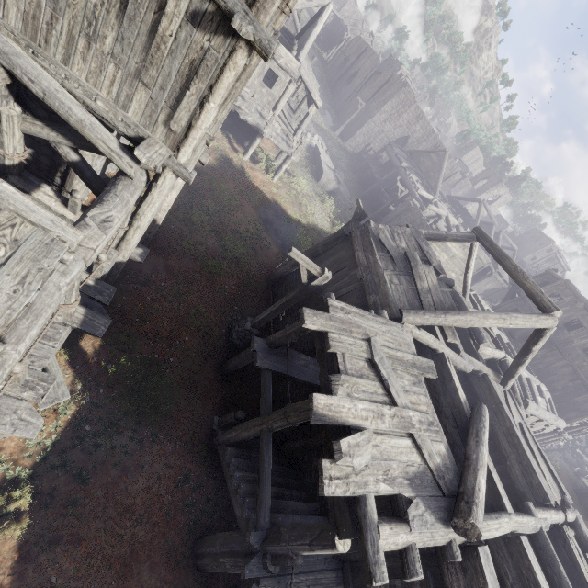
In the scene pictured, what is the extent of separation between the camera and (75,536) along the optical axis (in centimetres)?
595

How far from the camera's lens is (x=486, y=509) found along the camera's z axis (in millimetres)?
7219

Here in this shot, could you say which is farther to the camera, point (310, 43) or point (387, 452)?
point (310, 43)

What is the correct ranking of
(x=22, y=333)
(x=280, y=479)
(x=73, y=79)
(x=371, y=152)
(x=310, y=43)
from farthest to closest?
1. (x=371, y=152)
2. (x=310, y=43)
3. (x=280, y=479)
4. (x=73, y=79)
5. (x=22, y=333)

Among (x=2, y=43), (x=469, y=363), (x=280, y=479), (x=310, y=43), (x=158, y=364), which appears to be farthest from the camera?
(x=310, y=43)

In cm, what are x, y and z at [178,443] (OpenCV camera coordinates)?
(-318, 412, 811)

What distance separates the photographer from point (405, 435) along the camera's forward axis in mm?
5910

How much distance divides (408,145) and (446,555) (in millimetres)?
44059

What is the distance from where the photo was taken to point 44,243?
4059mm

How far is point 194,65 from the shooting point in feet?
16.7

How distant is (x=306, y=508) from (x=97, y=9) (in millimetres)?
10830

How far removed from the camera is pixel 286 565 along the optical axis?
543cm

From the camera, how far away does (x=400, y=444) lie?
570 cm

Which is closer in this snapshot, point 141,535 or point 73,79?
point 73,79

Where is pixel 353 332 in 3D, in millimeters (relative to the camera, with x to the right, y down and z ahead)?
(1395, 898, 6922)

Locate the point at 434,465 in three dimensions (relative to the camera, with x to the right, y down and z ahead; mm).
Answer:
(2755, 3369, 5781)

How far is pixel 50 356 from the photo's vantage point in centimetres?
580

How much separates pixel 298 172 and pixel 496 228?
6927cm

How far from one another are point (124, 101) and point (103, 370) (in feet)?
20.6

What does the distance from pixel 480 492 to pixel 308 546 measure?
3.35 meters

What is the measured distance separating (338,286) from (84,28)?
8.95 meters

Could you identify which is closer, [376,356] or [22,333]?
[22,333]

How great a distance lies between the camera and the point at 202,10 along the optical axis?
460cm
